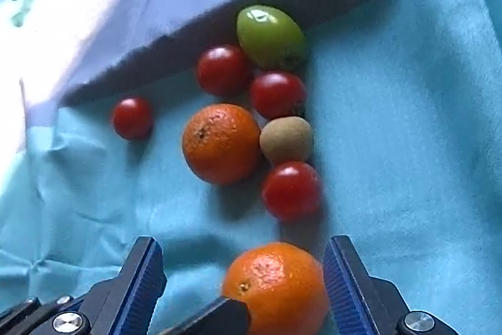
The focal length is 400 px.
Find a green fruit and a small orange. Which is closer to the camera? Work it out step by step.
Green fruit: at (270, 36), depth: about 21.2 cm
Small orange: at (277, 279), depth: about 14.7 cm
Depths: 14.7 < 21.2
Answer: small orange
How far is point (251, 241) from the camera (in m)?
0.199
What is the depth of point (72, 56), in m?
0.385
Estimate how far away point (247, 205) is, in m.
0.209
